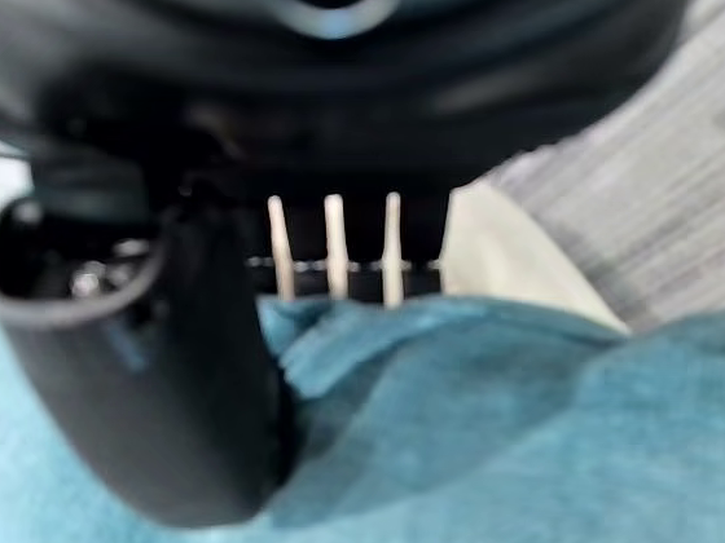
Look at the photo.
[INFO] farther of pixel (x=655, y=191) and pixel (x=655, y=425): pixel (x=655, y=191)
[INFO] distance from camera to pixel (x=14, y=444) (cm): 11.7
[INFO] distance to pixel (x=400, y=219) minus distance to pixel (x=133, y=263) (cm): 4.7
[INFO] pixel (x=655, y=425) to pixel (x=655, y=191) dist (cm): 58.6
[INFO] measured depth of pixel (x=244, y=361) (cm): 10.0
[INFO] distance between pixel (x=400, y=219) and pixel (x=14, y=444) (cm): 13.7
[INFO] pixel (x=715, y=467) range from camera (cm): 6.8
